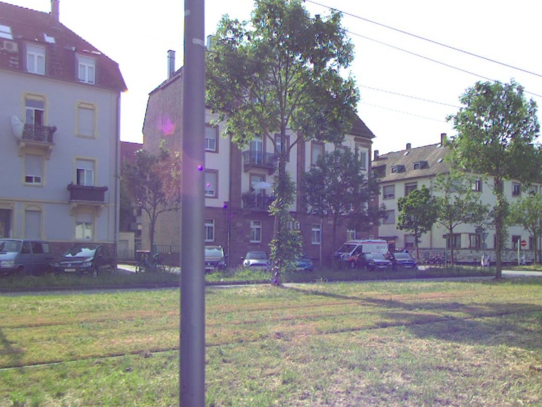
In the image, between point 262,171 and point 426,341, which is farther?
point 262,171

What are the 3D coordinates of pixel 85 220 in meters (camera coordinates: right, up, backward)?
(-12.78, -1.12, -34.13)

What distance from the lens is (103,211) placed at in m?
34.2

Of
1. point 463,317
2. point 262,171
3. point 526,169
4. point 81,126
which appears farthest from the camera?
point 262,171

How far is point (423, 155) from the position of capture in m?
65.2

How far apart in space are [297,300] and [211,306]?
7.69 feet

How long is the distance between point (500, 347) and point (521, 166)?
68.6ft

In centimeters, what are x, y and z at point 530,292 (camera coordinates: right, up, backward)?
(754, -252, -1479)

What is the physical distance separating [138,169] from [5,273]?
27.7 feet

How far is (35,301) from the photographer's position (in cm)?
1120

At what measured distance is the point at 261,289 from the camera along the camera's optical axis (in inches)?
589

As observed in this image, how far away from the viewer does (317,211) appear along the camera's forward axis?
36647 millimetres

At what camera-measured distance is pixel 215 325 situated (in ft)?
26.5

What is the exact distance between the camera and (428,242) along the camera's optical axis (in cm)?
6081

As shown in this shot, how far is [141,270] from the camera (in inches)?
881

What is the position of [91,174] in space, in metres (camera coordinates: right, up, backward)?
(-12.36, 1.87, -34.11)

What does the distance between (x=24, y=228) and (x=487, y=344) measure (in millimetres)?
30914

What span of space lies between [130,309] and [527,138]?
20062mm

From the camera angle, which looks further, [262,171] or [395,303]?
[262,171]

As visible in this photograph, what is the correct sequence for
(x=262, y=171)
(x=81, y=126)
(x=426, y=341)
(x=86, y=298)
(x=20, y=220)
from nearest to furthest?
(x=426, y=341)
(x=86, y=298)
(x=20, y=220)
(x=81, y=126)
(x=262, y=171)

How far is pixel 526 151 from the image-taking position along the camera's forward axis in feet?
78.2

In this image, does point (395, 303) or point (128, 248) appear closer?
point (395, 303)

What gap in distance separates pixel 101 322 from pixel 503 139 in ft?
67.5
